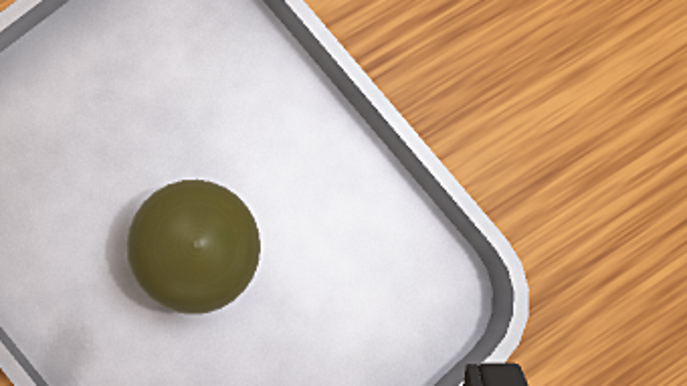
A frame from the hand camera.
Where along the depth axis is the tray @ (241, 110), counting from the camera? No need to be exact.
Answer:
That's 430 millimeters.
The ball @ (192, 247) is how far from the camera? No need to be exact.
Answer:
Roughly 363 millimeters.
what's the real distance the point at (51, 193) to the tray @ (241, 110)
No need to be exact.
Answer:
~95 millimeters
